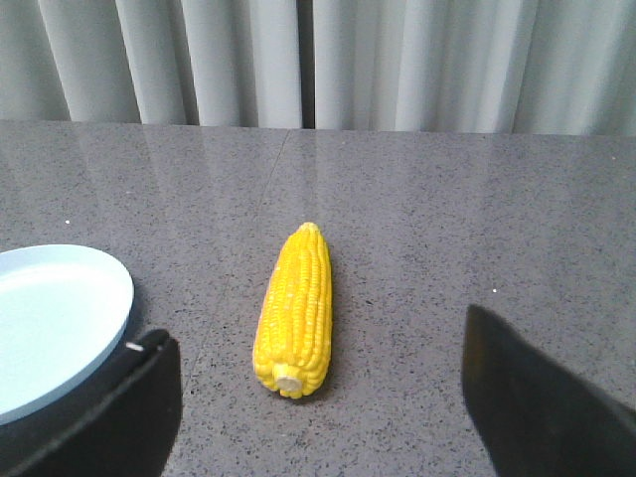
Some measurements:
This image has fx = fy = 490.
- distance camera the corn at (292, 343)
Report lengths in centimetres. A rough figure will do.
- About 31 centimetres.
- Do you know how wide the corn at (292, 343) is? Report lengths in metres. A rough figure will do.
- About 0.05 metres.
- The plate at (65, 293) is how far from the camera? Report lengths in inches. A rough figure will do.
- About 16 inches.
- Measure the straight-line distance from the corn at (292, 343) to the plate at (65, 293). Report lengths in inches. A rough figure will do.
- About 9 inches.
